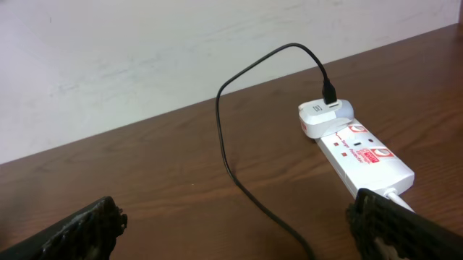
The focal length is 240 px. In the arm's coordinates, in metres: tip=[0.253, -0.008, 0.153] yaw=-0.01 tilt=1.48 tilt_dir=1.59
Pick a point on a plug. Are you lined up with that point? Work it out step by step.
Plug: at (329, 94)
Spot straight below the gripper: below the image
Error right in the image ~ 0.117 m
Error up in the image ~ 0.241 m
Image right, in the arm's axes = (cos(yaw), sin(yaw)) = (cos(-0.01), sin(-0.01)) = (1.000, -0.010)
Image up, in the arm's axes = (-sin(yaw), cos(yaw)) = (0.010, 1.000)
Move = error right * image right + error up * image up = 0.117 * (1.000, -0.010) + 0.241 * (0.010, 1.000) = (0.119, 0.240) m
New position = tip + move = (0.253, -0.008) + (0.119, 0.240) = (0.372, 0.232) m
Distance to move = sqrt(0.119**2 + 0.240**2) = 0.268 m
Lined up (within 0.02 m)? 0.268 >= 0.02, so no
